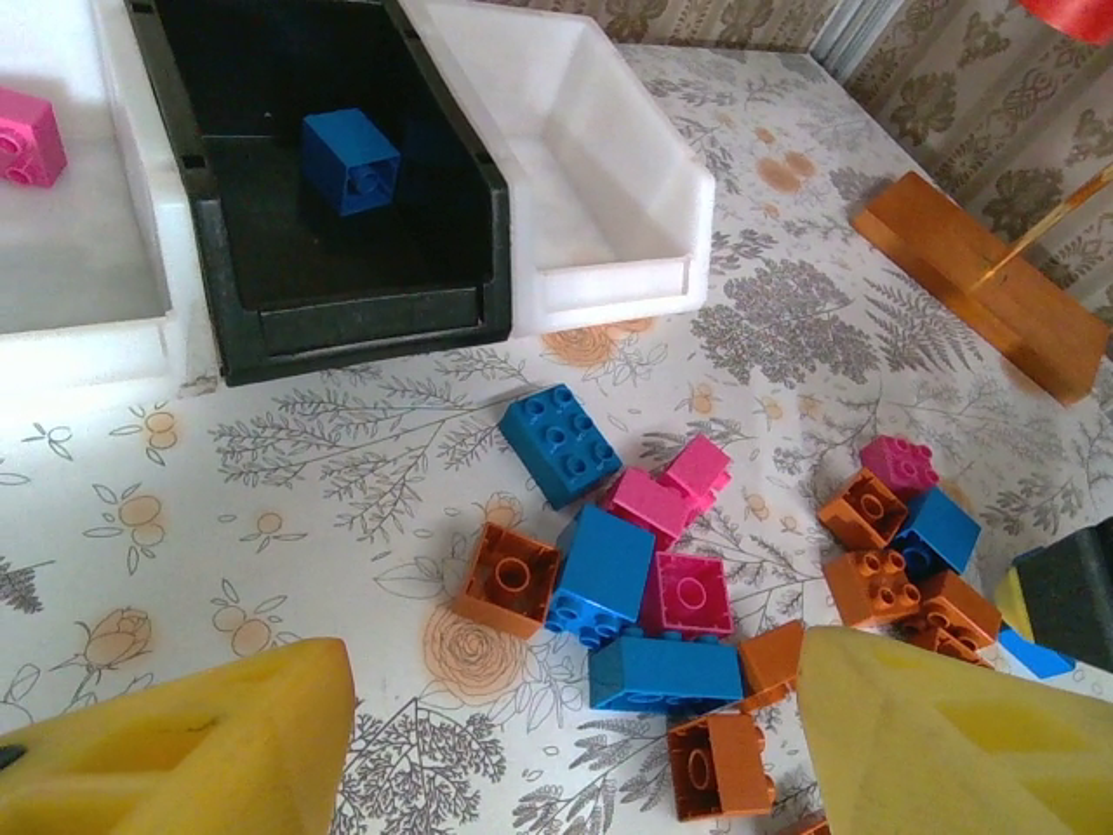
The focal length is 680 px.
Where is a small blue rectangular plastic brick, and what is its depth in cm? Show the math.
Location: (566, 453)
Opposite edges: (527, 397), (590, 489)
Size in pixels = sqrt((590 - 527)**2 + (489 - 397)**2) = 112 px
Real size ~ 4.9 cm
Distance = focal length * real size / size in pixels = 680 * 4.9 / 112 = 29.8 cm
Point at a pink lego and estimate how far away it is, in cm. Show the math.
Location: (32, 155)
Opposite edges: (33, 96), (33, 185)
Size in pixels = 185 - 96 = 89 px
Real size ~ 3.5 cm
Distance = focal length * real size / size in pixels = 680 * 3.5 / 89 = 26.7 cm
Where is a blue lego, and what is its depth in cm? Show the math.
Location: (666, 674)
Opposite edges: (590, 670), (739, 670)
Size in pixels = 739 - 590 = 149 px
Real size ~ 5.5 cm
Distance = focal length * real size / size in pixels = 680 * 5.5 / 149 = 25.1 cm
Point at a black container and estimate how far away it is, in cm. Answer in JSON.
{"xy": [272, 305], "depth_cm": 24.9}
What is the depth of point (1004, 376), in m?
0.491
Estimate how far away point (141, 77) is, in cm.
24.5
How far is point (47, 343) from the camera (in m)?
0.213
